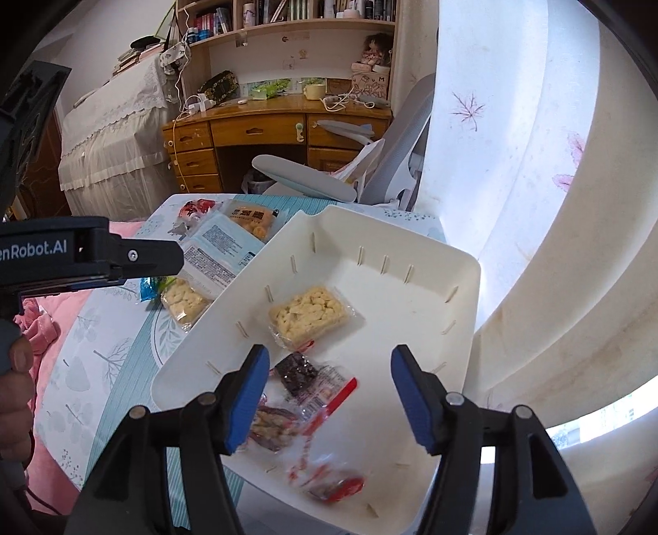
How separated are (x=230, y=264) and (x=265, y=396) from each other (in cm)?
17.7

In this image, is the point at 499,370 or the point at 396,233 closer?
the point at 499,370

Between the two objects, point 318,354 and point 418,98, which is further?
point 418,98

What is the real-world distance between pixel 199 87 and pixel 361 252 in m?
1.59

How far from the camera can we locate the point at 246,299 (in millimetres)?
279

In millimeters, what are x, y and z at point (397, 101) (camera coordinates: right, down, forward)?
(283, -760, 823)

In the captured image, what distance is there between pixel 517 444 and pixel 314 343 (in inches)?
10.50

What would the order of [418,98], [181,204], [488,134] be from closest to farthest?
[488,134] → [418,98] → [181,204]

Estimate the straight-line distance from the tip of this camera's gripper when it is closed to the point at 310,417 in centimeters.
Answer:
15.6

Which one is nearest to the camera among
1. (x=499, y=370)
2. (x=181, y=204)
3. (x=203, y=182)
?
(x=499, y=370)

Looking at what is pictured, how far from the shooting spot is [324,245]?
385mm

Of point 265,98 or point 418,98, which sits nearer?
point 418,98

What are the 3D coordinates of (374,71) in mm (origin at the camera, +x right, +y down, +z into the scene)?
(238, -1130, 969)

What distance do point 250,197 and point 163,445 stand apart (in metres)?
0.53

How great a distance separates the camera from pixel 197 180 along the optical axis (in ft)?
3.96

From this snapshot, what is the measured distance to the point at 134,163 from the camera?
1.02 metres

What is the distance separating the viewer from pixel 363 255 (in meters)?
0.37

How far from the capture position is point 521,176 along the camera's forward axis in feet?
0.59

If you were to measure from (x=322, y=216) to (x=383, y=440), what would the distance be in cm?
30.3

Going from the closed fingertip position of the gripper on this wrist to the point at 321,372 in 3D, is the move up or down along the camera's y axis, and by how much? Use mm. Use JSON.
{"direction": "down", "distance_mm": 66}

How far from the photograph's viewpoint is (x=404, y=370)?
9.7cm

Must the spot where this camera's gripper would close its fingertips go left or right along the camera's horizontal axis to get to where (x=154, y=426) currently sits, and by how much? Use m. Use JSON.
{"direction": "left", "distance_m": 0.061}

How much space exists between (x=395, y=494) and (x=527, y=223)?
281mm

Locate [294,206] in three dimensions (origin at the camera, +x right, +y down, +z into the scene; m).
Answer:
(-0.072, -0.155, 0.487)

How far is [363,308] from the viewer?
0.34 meters

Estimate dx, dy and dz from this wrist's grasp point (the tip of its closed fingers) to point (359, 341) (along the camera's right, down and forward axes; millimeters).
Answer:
(35, 35, 177)

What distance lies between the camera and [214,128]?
96.8 centimetres
